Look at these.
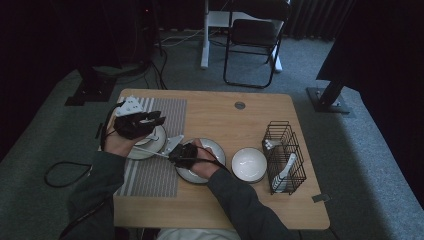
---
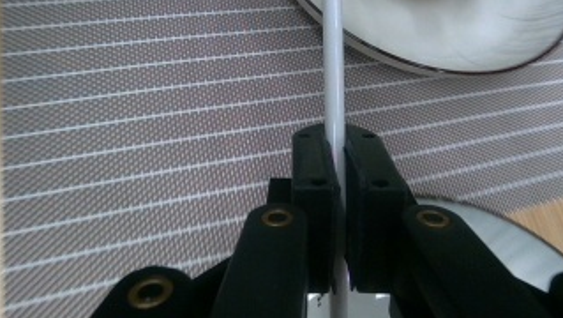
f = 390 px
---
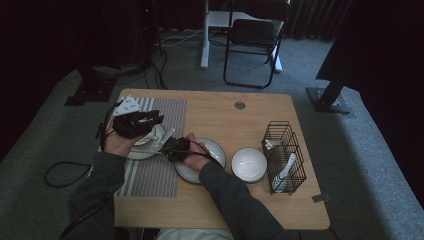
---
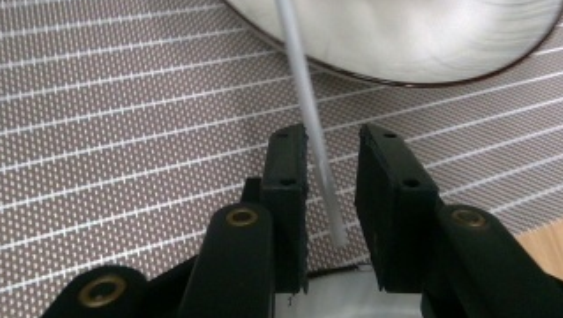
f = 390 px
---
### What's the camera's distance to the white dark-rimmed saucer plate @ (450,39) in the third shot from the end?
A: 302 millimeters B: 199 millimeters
B

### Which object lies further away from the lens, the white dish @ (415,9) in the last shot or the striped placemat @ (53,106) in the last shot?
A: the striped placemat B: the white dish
B

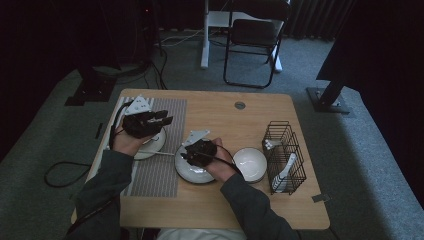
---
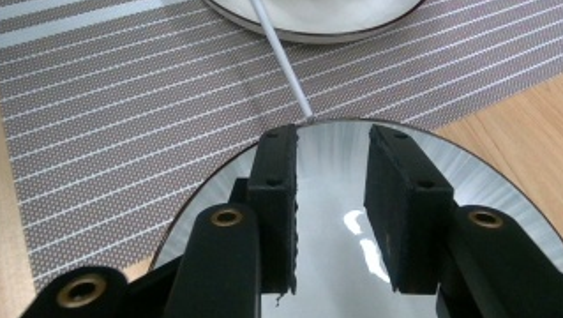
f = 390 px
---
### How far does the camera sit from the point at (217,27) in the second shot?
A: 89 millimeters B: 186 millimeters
B

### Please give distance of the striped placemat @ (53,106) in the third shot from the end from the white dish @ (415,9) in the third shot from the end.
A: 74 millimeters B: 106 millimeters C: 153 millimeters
C

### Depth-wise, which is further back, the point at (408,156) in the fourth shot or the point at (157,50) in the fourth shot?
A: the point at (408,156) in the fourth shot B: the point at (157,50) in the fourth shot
B

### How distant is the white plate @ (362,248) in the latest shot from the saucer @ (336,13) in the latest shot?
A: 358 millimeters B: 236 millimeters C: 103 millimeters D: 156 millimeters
D

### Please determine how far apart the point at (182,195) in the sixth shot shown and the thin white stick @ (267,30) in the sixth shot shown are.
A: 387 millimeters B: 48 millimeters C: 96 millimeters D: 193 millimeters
C

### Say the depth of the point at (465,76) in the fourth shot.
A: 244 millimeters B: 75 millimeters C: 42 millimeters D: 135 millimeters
D

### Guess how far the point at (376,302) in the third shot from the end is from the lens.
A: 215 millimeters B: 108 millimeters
B

